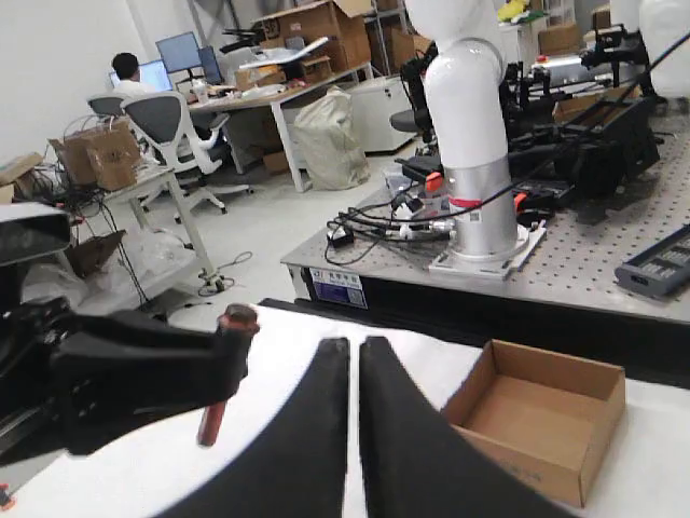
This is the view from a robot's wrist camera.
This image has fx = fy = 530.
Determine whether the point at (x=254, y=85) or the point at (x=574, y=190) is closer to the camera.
The point at (x=574, y=190)
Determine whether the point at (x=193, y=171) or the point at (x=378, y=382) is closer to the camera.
The point at (x=378, y=382)
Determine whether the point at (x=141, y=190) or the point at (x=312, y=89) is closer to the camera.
The point at (x=141, y=190)
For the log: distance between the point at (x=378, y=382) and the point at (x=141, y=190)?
2.60 metres
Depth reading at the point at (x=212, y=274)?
2.84 metres
